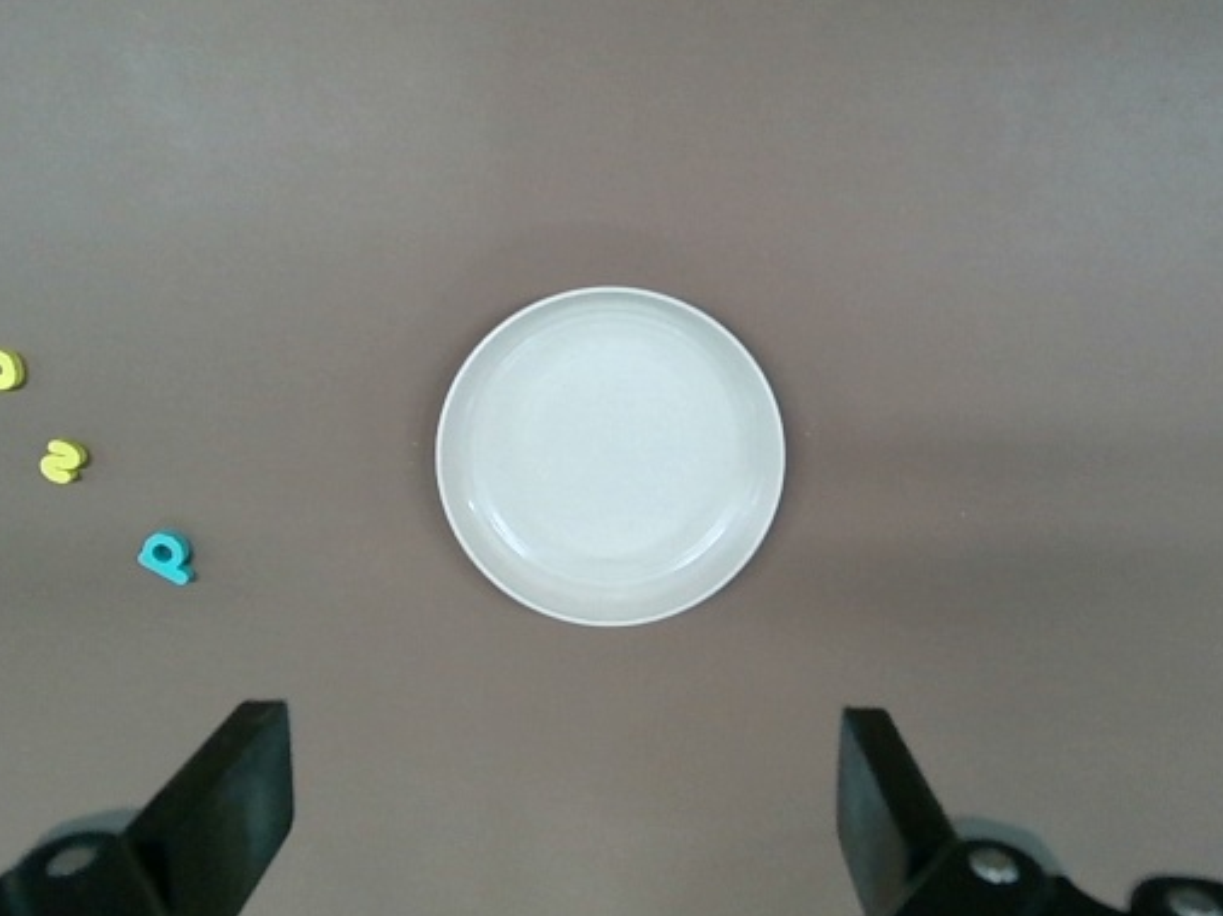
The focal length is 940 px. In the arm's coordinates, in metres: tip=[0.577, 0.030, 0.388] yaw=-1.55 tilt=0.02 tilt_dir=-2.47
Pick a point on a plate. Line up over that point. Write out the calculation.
Plate: at (610, 445)
Spot straight below the gripper: (600, 403)
Error right in the picture ~ 0.005 m
Error up in the picture ~ -0.026 m
Picture right, in the arm's axes = (cos(yaw), sin(yaw)) = (cos(-1.55), sin(-1.55)) = (0.021, -1.000)
Picture up, in the arm's axes = (-sin(yaw), cos(yaw)) = (1.000, 0.021)
Move = error right * picture right + error up * picture up = 0.005 * (0.021, -1.000) + (-0.026) * (1.000, 0.021) = (-0.026, -0.006) m
Goal = tip + move = (0.577, 0.030) + (-0.026, -0.006) = (0.551, 0.024) m
Distance to move = sqrt((-0.026)**2 + (-0.006)**2) = 0.027 m
Lined up to begin with (within 0.02 m)? 0.027 >= 0.02, so no
